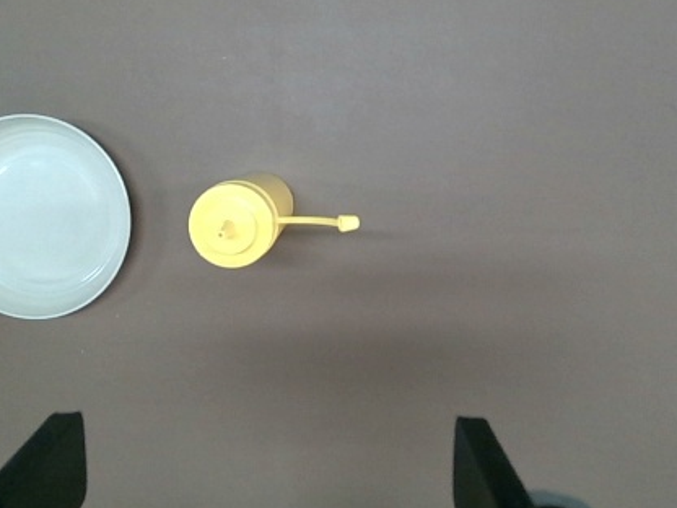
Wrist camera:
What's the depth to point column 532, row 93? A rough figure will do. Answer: 592 millimetres
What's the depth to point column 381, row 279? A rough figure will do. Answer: 624 millimetres
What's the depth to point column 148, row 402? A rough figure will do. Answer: 649 millimetres
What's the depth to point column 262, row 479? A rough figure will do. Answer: 661 millimetres
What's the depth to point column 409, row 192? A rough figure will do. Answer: 609 millimetres
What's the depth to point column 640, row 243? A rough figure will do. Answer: 615 millimetres
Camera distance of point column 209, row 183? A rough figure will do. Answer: 611 millimetres
